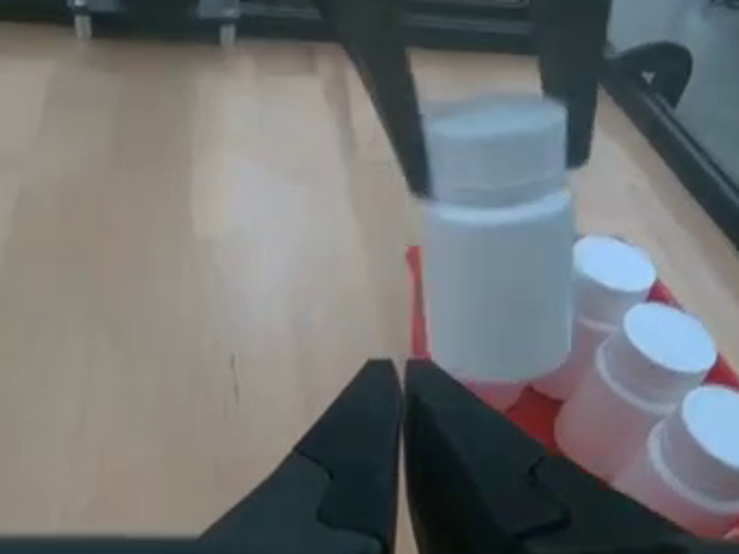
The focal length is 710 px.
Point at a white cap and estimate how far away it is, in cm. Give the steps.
Position in the image: (498, 136)
Edges: (430, 157), (565, 142)
Size in pixels = √((565 - 430)² + (157 - 142)²) = 136 px
True size ≈ 3.2 cm
Distance = focal length · true size / size in pixels = 710 · 3.2 / 136 = 16.7 cm
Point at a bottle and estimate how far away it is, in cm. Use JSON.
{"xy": [716, 452], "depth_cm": 23.1}
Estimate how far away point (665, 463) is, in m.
0.247
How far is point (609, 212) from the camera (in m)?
0.455
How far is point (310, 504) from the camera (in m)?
0.064
